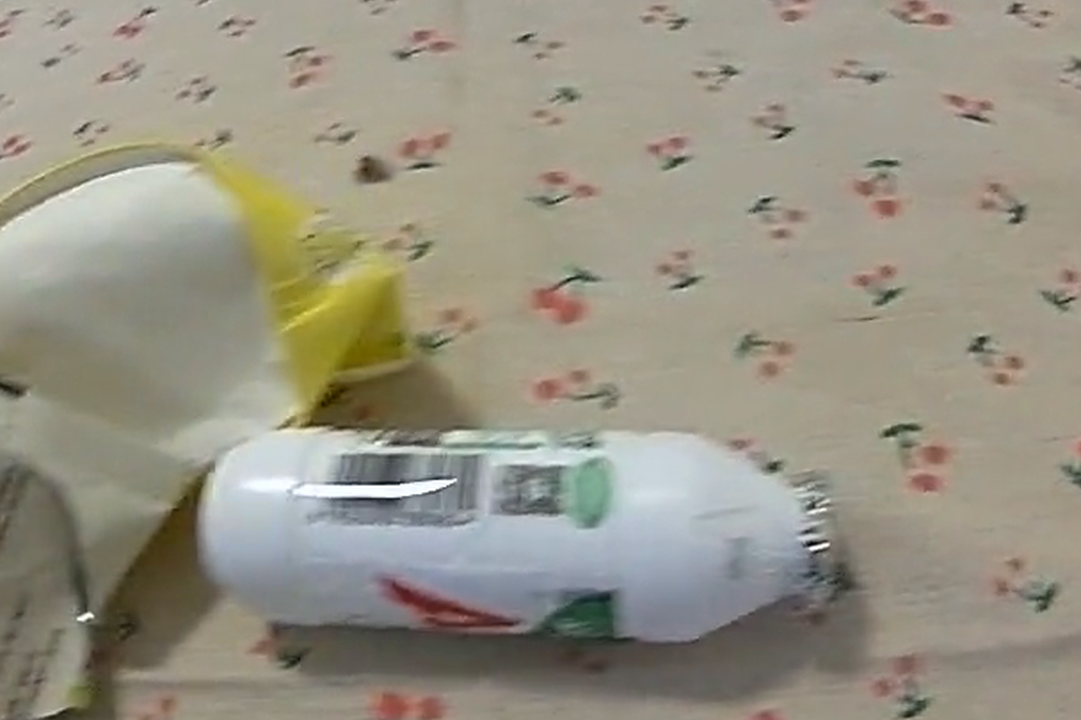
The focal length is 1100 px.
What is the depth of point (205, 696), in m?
0.225
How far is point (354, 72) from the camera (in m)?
0.319
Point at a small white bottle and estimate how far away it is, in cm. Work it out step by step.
Position in the image: (447, 534)
Opposite edges: (199, 531), (834, 539)
Apparent size = sqrt((834 - 199)**2 + (539 - 531)**2) = 635 px
Real size ~ 11.8 cm
Distance from the camera = focal length * real size / apparent size = 1100 * 11.8 / 635 = 20.4 cm
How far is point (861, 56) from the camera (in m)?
0.283
